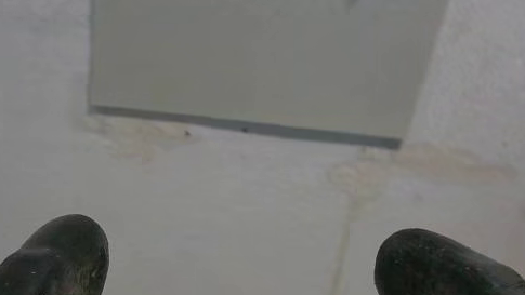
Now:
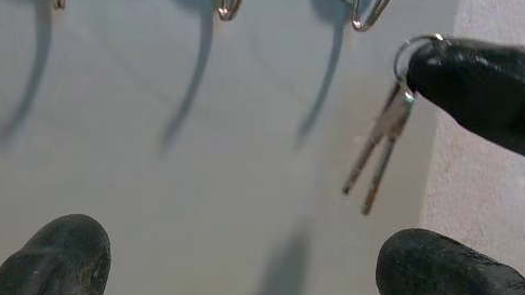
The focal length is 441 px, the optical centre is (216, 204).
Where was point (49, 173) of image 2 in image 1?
[212, 0]
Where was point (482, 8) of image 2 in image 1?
out of view
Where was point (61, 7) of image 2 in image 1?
out of view
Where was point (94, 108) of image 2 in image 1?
out of view
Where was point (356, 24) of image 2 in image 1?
out of view
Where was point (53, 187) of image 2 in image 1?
[212, 8]
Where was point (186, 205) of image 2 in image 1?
[274, 31]
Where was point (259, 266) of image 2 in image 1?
[308, 78]
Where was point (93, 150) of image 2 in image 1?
out of view
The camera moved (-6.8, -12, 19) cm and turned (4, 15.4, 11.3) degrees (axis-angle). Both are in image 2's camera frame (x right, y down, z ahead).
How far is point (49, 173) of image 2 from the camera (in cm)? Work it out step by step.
Same point in image 1: (212, 0)
Lens distortion: small
With the camera's turn undone = (212, 0) rotated by (-4, -15.4, -11.3) degrees = (54, 44)
Shift in y = 44 - 173 = -129 px
Pixels from centre = 44 - 204 = -160 px
Depth = (focal length * move down - pixels from centre * move ahead) / shift = (441 * (-12) - (-160) * 19) / (-129) = (-5292 - (-3040)) / (-129) = -2252 / (-129) = 17.5 cm
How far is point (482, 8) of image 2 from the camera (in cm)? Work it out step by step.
Same point in image 1: out of view, so can't triangulate
Estimated depth: about 22.0 cm
